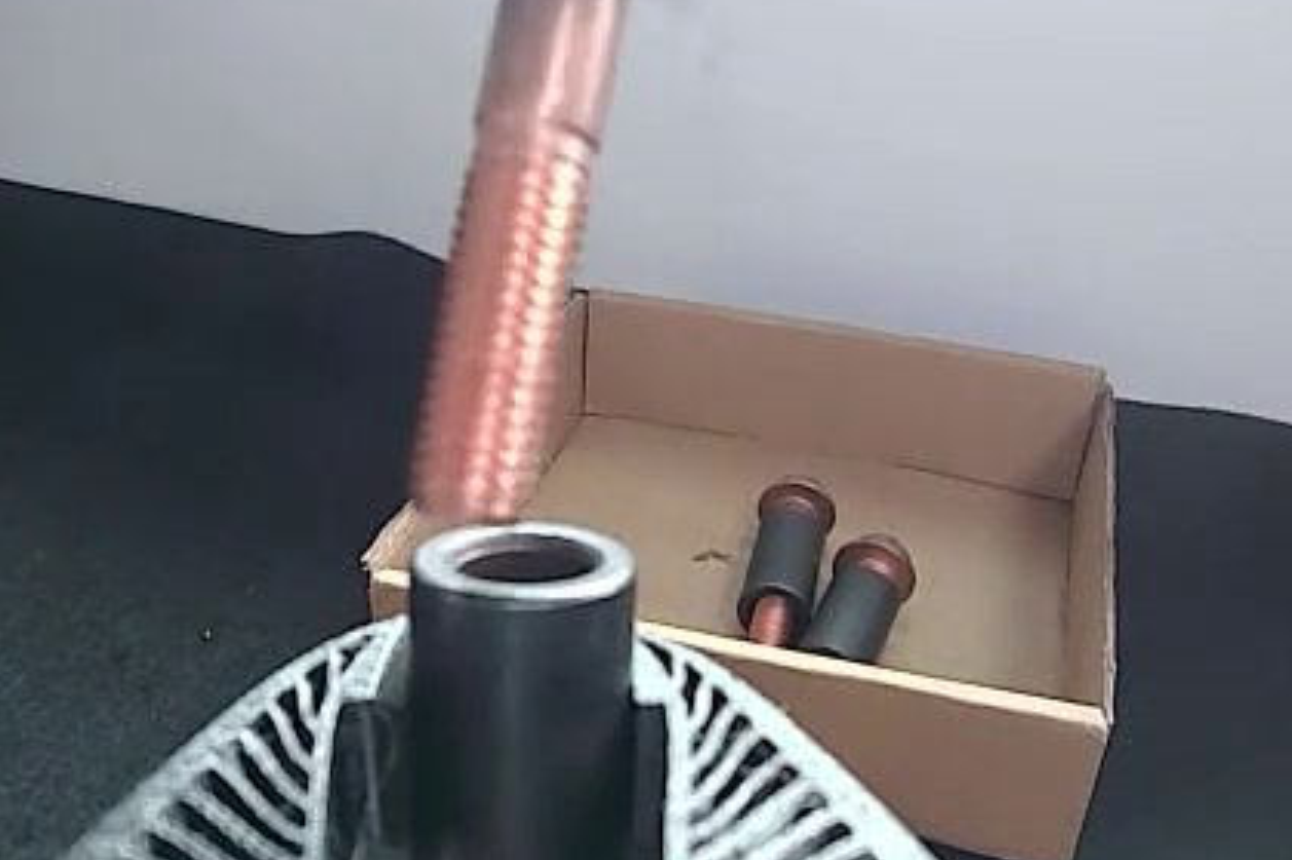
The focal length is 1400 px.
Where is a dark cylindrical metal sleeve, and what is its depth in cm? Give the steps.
Pixel: (519, 611)
Endpoints: (408, 756), (633, 756)
Size in pixels = 633 - 408 = 225 px
True size ≈ 2.0 cm
Depth = focal length × true size / size in pixels = 1400 × 2.0 / 225 = 12.4 cm
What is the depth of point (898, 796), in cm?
28.7
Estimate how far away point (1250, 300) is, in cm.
43.1
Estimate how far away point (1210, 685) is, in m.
0.336
